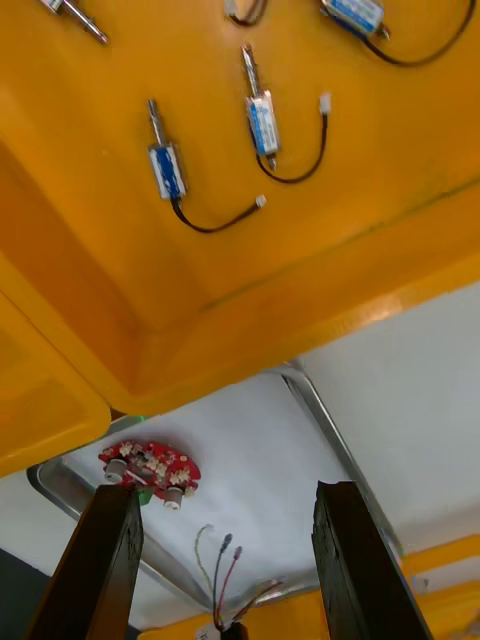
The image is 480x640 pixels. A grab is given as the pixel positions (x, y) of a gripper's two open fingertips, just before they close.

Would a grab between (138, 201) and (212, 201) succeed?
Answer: Yes

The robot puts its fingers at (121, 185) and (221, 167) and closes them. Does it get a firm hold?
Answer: Yes

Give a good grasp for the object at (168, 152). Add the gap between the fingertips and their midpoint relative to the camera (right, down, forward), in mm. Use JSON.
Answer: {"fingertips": [[141, 185], [203, 165]], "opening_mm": 39, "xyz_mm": [-35, -80, 232]}

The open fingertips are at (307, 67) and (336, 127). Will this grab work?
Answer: No

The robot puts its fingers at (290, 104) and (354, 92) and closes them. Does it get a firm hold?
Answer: Yes

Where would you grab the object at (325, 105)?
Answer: [[299, 117], [346, 107]]

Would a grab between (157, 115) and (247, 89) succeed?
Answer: No

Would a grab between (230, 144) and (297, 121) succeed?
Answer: Yes

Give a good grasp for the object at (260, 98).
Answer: [[225, 110], [287, 91]]

